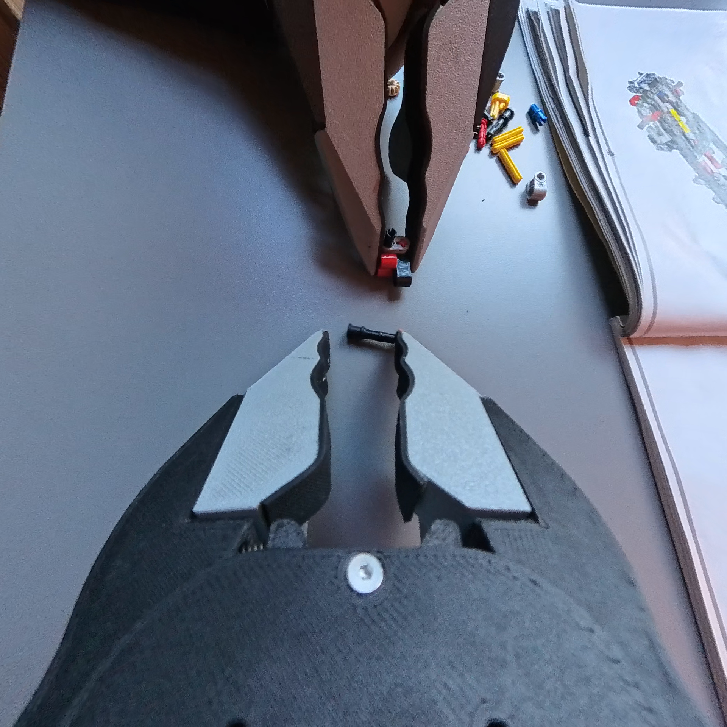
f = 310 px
<question>Give me the depth of the surface at 226,459. I need it in millimeters. Just the number.</question>
<answer>74</answer>
<question>Is the surface at 15,137 more in the foreground than the surface at 320,481?</question>
<answer>No</answer>
<question>Is the surface at 678,640 more distant from the camera than 60 mm?</question>
<answer>Yes</answer>
<question>How far is the surface at 217,307 located from the surface at 15,137? I need it in millimeters. Just the number.</question>
<answer>148</answer>
<question>What distance separates the surface at 697,329 from the camera? I need it in millimeters. Just the number.</question>
<answer>159</answer>
<question>Depth of the surface at 27,206 from the viewer? I need it in millimeters. Just the number.</question>
<answer>156</answer>
<question>Say the depth of the surface at 217,307. I need it in millimeters. Just the number.</question>
<answer>153</answer>
